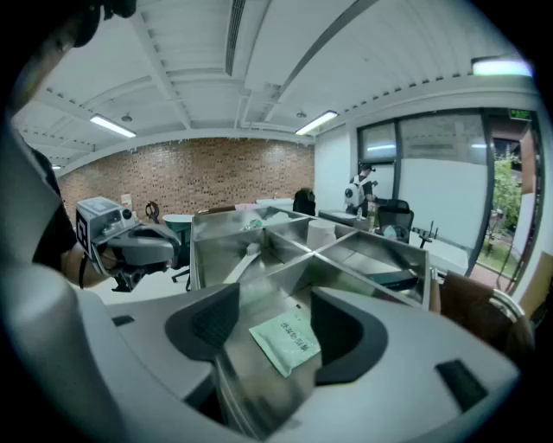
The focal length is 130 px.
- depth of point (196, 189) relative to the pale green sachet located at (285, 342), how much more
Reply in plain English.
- The depth of point (196, 189) minus the depth of the pale green sachet located at (285, 342) comes out to 278cm.
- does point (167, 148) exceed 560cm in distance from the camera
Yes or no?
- no
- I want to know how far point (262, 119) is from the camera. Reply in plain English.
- Point (262, 119) has a depth from the camera of 250cm.
